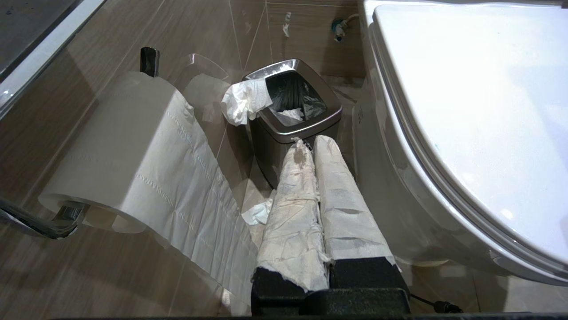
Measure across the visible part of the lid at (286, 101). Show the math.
Real size ≈ 18.4 cm
Edge pixels: (258, 112), (328, 86)
Size in pixels = sqrt((328 - 258)^2 + (112 - 86)^2) = 75 px
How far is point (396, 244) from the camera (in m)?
0.702
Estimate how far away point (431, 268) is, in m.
0.769
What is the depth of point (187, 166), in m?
0.255
